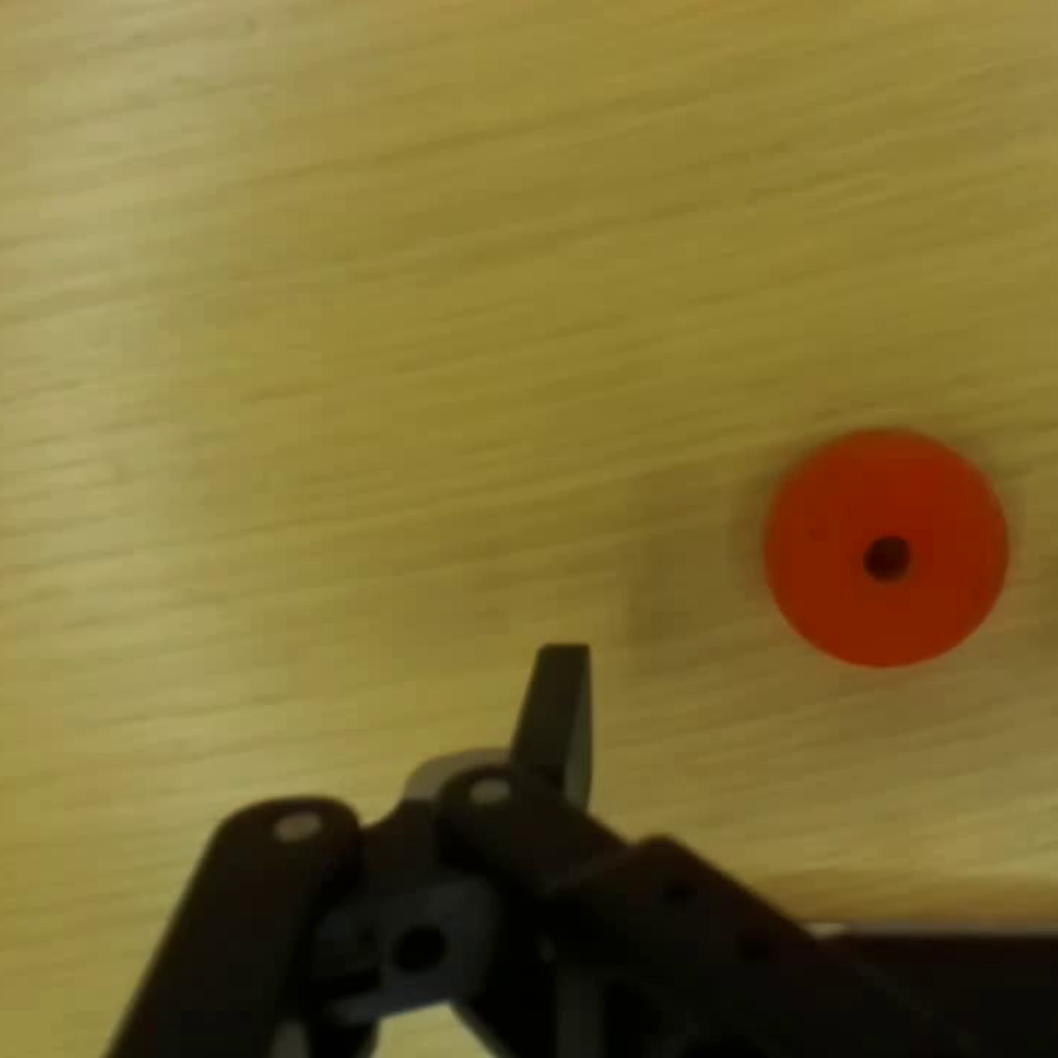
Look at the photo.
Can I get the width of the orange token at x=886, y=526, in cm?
3.6 centimetres
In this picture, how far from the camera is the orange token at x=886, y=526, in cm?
16.1 centimetres
